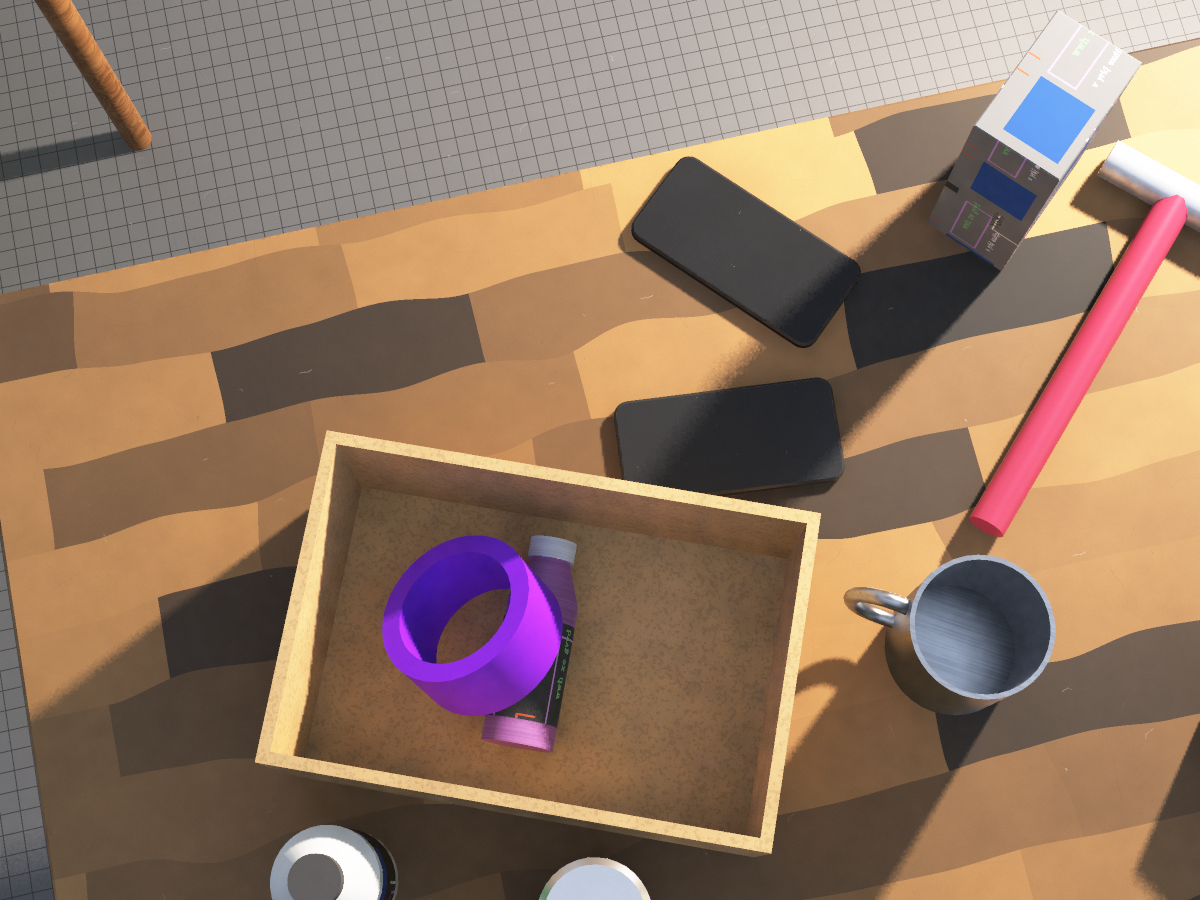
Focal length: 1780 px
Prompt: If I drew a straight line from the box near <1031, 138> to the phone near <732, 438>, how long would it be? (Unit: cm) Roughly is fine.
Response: About 27 cm, straight-line.

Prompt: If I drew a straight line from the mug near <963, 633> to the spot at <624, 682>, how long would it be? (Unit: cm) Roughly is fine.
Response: About 22 cm, straight-line.

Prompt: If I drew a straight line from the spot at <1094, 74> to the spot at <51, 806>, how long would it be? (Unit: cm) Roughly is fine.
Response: About 80 cm, straight-line.

